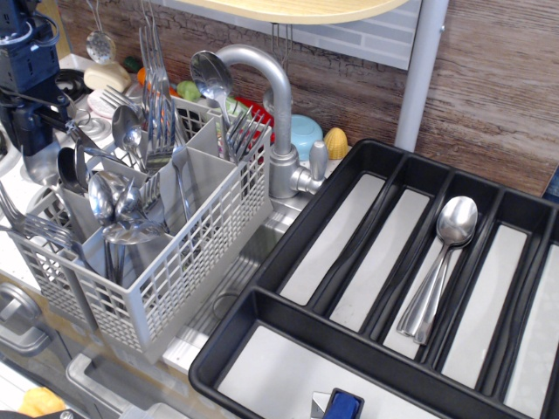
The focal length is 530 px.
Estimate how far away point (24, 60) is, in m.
0.404
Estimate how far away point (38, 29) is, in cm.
40.4
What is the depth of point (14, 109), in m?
0.424
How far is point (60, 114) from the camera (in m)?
0.420
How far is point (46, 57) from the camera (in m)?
0.423
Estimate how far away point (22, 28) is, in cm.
39.0
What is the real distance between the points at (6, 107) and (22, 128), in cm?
2.0
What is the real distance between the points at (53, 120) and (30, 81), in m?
0.034
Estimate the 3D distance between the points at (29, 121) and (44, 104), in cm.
1.9
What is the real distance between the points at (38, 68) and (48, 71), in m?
0.011
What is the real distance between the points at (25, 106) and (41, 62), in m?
0.037
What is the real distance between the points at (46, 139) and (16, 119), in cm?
3.9
